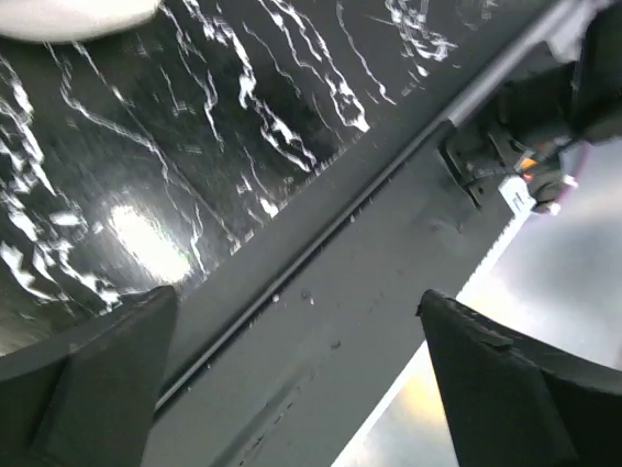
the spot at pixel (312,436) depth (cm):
30
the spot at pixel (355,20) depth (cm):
34
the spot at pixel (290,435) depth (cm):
29
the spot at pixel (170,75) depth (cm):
27
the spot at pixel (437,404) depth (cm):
35
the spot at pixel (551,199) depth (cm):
44
